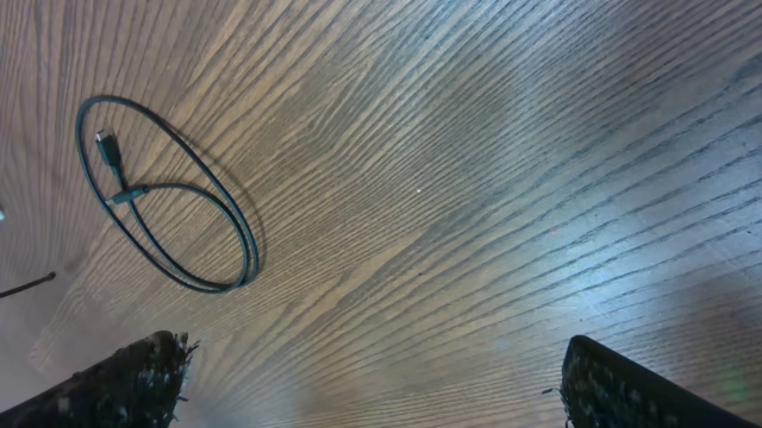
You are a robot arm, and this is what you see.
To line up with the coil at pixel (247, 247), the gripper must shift left.
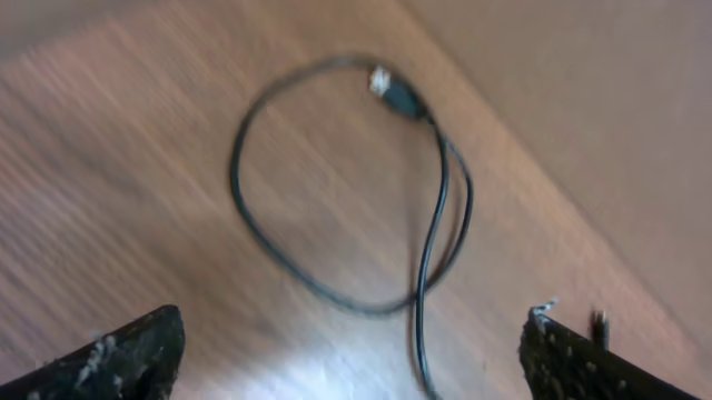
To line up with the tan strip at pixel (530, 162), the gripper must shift right.
